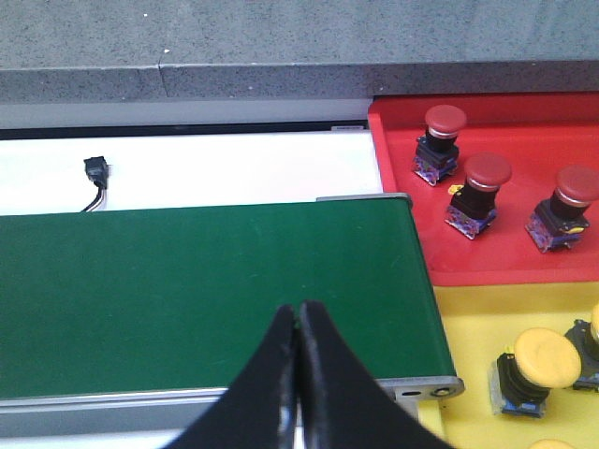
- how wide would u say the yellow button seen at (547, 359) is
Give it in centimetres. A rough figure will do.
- I'd estimate 4 centimetres.
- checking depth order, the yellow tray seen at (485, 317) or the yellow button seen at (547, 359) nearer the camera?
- The closer one is the yellow button.
